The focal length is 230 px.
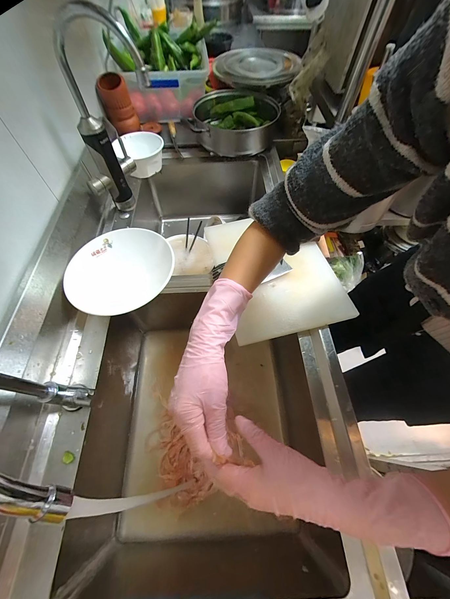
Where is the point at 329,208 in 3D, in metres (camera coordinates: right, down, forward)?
(0.120, -0.104, 0.266)

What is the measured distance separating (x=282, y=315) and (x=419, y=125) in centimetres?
36.4

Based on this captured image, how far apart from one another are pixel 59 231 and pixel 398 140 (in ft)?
1.961

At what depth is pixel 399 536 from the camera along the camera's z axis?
197 mm

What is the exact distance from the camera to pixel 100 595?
0.357m

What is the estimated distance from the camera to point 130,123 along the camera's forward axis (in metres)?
0.875

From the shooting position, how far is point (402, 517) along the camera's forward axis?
0.667 feet

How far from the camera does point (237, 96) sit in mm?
853

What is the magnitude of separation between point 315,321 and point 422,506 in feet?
1.030

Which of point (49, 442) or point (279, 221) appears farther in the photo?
point (49, 442)

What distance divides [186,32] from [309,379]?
5.193 feet

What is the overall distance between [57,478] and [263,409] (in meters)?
0.456

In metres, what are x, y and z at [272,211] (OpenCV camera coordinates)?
(0.062, -0.115, 0.302)

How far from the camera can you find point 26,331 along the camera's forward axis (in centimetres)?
40.4

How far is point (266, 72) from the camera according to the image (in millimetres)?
959

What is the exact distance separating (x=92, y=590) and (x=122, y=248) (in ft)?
2.013

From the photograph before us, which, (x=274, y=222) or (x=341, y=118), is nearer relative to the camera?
(x=274, y=222)

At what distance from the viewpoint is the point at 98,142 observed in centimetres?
54.6

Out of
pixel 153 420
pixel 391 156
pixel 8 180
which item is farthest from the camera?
pixel 153 420

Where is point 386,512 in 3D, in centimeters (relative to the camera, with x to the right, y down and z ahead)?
(14.3, 18.8, 20.3)

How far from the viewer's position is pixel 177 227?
3.412ft

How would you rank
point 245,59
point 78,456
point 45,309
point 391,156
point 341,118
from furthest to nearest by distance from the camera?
1. point 245,59
2. point 341,118
3. point 45,309
4. point 78,456
5. point 391,156

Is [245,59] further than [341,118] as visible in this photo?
Yes
